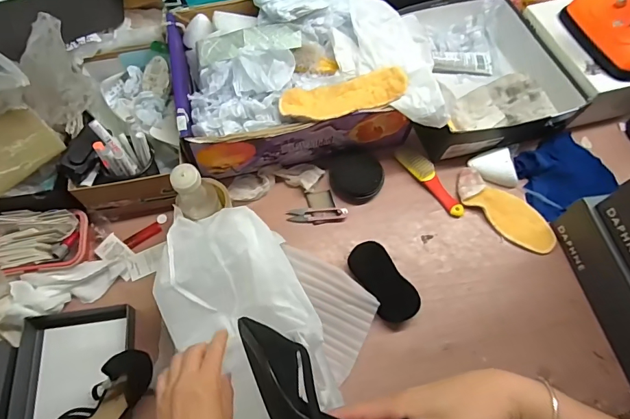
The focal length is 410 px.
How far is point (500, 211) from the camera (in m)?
0.677
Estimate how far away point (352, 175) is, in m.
0.715
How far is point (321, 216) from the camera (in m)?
0.708
